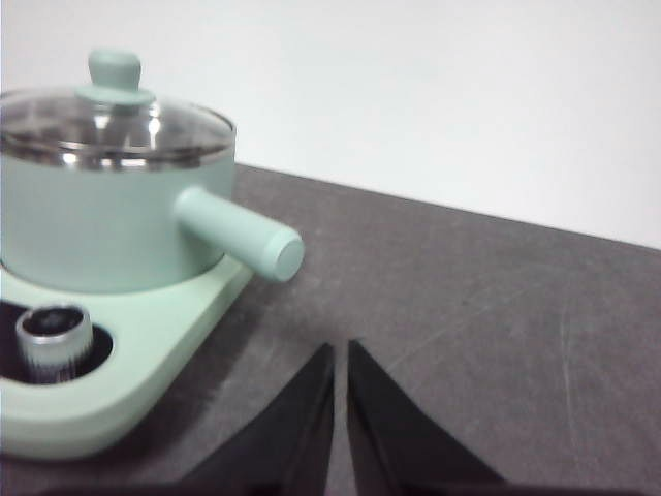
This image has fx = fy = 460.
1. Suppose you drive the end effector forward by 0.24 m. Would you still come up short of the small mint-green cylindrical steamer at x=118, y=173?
No
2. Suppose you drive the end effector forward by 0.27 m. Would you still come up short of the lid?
No
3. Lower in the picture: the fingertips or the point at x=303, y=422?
The point at x=303, y=422
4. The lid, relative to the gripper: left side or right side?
Left
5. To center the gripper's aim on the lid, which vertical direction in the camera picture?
Up
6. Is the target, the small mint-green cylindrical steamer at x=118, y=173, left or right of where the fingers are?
Left
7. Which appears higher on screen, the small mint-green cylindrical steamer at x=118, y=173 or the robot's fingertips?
The small mint-green cylindrical steamer at x=118, y=173
